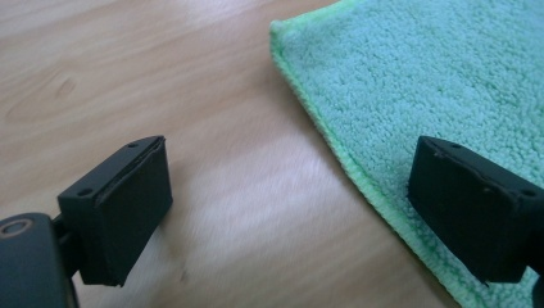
far object the point at (421, 180) vs the point at (511, 39) ... the point at (511, 39)
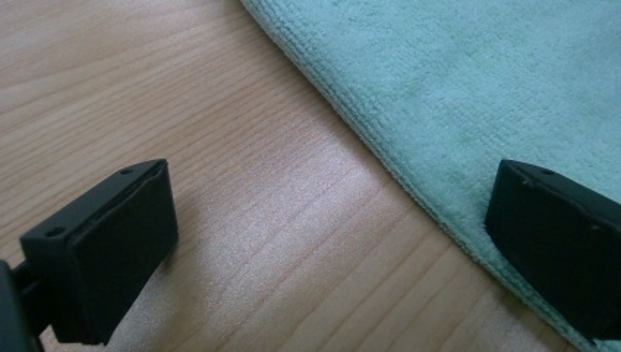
far object the point at (404, 79) vs the point at (573, 245) ... the point at (404, 79)
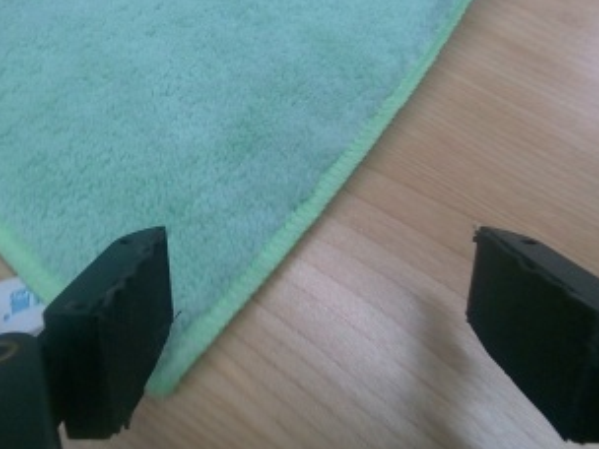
far object the point at (190, 32) vs the point at (38, 286) ... the point at (190, 32)
